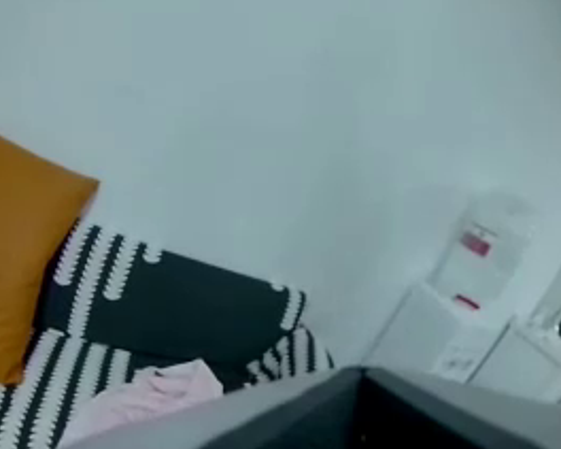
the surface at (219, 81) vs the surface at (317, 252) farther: surface at (317, 252)
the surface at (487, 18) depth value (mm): 881
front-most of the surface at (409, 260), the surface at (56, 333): surface at (56, 333)
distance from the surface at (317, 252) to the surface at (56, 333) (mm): 831
